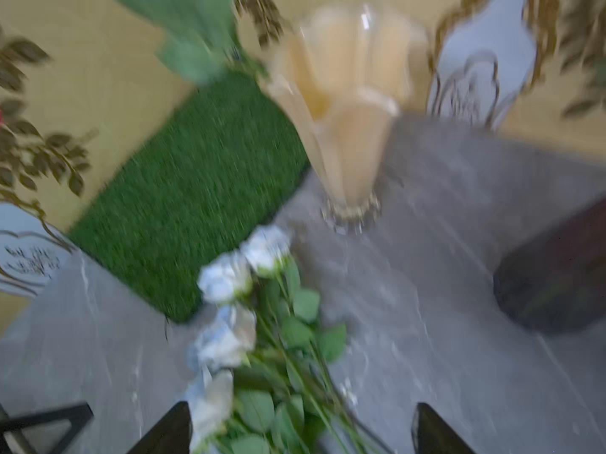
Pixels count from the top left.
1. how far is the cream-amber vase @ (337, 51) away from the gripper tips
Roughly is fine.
311 millimeters
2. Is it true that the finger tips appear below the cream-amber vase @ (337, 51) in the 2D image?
yes
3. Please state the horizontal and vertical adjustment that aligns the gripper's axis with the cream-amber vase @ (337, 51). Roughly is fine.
right: 38 millimeters, up: 130 millimeters
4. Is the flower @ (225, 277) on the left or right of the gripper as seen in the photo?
left
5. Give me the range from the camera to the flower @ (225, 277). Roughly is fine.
360 millimeters
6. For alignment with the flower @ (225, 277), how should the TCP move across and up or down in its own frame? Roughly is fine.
left: 93 millimeters, down: 96 millimeters
